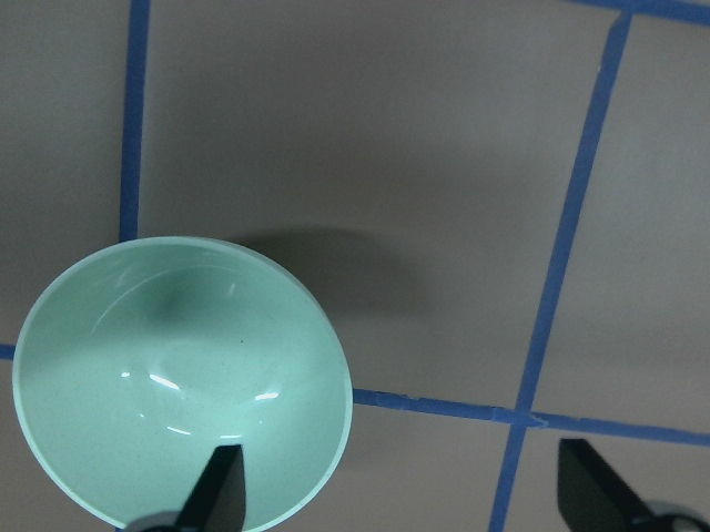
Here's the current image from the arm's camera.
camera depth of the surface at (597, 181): 269 mm
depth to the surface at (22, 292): 281 mm
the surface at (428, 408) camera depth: 299 mm
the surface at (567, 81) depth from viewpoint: 258 mm
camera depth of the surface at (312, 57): 255 mm
